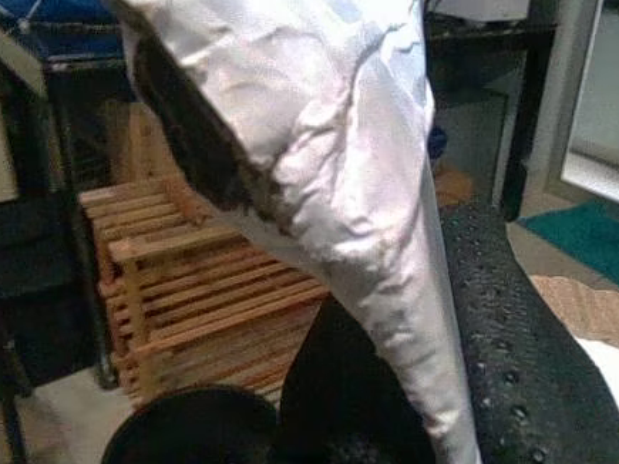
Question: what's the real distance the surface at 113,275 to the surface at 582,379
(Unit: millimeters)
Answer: About 1055 mm.

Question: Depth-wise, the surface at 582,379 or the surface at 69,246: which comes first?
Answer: The surface at 582,379.

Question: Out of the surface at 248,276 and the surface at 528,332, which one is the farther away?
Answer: The surface at 248,276.

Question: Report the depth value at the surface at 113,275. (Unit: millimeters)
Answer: About 1048 mm.

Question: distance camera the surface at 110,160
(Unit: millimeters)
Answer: About 1060 mm.

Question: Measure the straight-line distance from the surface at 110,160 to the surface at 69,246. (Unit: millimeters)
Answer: About 212 mm.

